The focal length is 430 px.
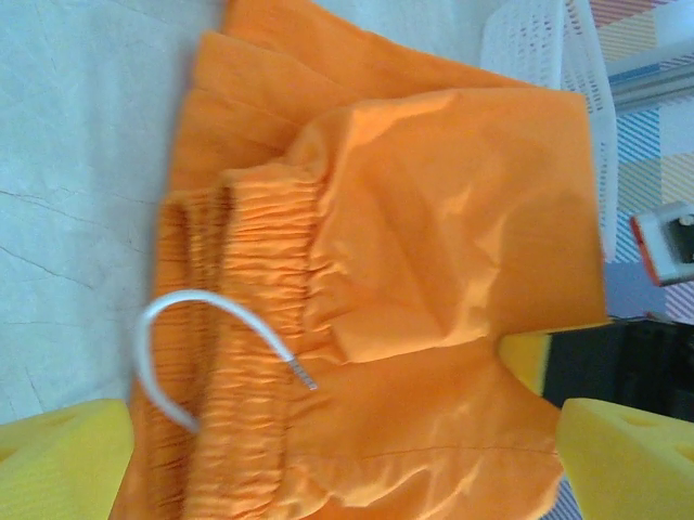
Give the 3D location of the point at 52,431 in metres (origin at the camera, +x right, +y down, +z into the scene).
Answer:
(-0.051, 0.030, 0.074)

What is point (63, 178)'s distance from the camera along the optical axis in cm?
17.2

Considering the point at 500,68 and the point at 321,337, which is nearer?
the point at 321,337

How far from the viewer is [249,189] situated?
7.15 inches

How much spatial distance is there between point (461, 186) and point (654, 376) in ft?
0.430

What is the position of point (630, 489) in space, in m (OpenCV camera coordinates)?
(0.050, 0.039, 0.072)

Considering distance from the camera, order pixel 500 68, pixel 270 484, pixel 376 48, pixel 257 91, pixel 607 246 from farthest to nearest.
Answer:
pixel 607 246
pixel 500 68
pixel 376 48
pixel 257 91
pixel 270 484

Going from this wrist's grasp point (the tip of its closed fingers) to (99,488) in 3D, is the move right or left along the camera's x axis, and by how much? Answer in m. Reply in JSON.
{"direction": "left", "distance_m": 0.048}

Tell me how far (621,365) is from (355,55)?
0.709ft

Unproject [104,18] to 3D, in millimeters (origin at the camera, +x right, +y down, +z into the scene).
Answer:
(-105, -108, 187)

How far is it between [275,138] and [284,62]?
4.0 cm

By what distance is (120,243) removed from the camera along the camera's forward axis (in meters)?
0.189

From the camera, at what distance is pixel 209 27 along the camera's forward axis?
0.749 ft

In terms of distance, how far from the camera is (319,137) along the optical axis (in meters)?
0.202

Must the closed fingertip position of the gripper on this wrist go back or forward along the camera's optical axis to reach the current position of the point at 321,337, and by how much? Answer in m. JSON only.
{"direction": "forward", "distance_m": 0.108}

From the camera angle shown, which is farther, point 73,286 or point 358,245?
point 358,245

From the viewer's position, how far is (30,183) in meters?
0.163

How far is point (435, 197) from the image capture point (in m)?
0.223

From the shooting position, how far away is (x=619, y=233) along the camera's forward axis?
696 millimetres

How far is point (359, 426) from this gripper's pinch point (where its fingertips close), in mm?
124

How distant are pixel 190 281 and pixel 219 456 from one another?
0.078 metres

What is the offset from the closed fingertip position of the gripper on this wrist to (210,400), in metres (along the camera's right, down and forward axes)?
(-0.057, 0.025, 0.090)

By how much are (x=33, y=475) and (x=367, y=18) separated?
365 mm

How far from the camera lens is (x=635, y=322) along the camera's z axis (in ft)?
0.696

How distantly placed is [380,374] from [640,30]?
692 millimetres

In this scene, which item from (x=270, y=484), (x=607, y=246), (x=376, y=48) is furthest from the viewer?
(x=607, y=246)
